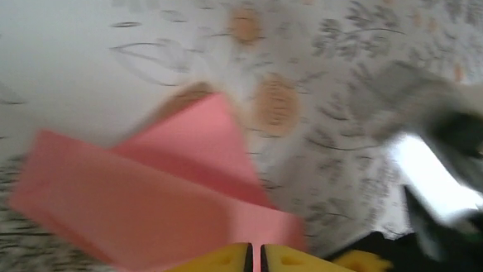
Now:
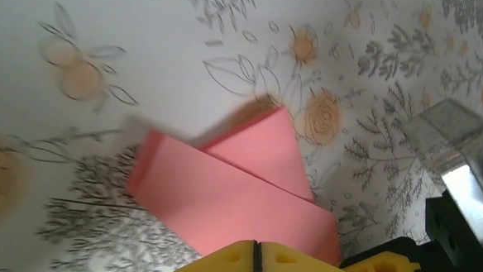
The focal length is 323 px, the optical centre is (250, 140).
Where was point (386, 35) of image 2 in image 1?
[344, 13]
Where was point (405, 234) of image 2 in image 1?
[384, 228]
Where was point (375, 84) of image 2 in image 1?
[336, 66]
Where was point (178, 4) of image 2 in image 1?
out of view
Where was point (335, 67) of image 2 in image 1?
[286, 49]
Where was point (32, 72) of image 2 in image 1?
out of view
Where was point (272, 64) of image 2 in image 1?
[206, 48]
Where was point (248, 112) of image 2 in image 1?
[179, 106]
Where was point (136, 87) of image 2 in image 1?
[18, 82]
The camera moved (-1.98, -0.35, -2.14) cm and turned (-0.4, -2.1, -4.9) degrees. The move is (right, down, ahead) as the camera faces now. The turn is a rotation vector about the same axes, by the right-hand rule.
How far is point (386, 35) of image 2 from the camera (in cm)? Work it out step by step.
Same point in image 1: (344, 13)
Lens distortion: small
Without the rotation = (344, 13) rotated by (0.4, 2.1, 4.9) degrees = (368, 18)
Parallax in x = 368 − 386 = -18 px
Pixels from centre = 368 − 250 = 118 px
Depth = (focal length × move right − pixels from centre × move ahead) / parallax = (323 × (-1.98) − 118 × (-2.14)) / (-18) = (-639.54 − (-252.52)) / (-18) = -387.02 / (-18) = 21.5 cm
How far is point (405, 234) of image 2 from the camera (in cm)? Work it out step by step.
Same point in image 1: (384, 228)
Lens distortion: small
Without the rotation = (384, 228) rotated by (0.4, 2.1, 4.9) degrees = (390, 239)
Parallax in x = 390 − 405 = -15 px
Pixels from centre = 390 − 250 = 140 px
Depth = (focal length × move right − pixels from centre × move ahead) / parallax = (323 × (-1.98) − 140 × (-2.14)) / (-15) = (-639.54 − (-299.6)) / (-15) = -339.94 / (-15) = 22.7 cm
